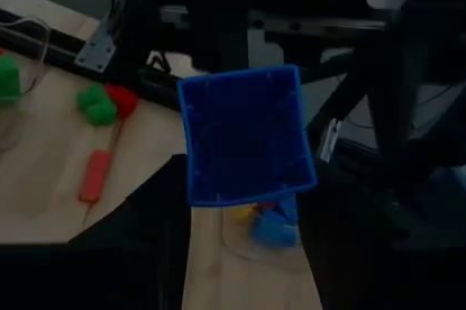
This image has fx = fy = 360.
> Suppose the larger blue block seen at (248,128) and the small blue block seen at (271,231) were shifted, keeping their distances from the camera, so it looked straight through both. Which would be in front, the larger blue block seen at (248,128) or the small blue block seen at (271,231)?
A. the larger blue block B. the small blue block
A
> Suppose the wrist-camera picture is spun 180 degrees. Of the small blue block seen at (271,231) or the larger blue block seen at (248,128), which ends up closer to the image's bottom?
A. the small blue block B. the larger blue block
B
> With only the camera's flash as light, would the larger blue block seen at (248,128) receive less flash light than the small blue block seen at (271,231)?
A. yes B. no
B
